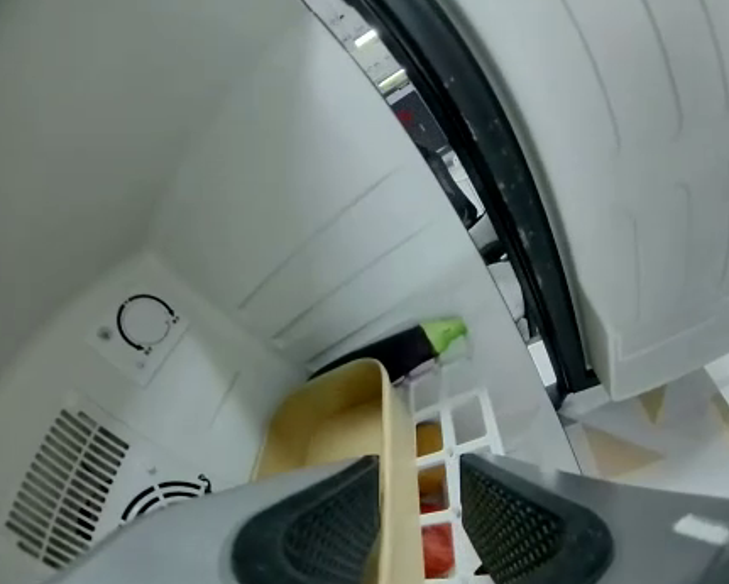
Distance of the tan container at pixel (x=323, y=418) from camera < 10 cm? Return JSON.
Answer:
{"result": false}
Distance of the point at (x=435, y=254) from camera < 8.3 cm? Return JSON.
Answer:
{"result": false}
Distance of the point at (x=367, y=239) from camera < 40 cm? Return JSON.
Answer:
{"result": true}
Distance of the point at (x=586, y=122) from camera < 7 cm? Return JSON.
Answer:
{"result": false}
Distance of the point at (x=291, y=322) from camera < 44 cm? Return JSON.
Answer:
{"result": true}
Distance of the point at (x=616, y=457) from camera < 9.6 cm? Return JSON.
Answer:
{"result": false}
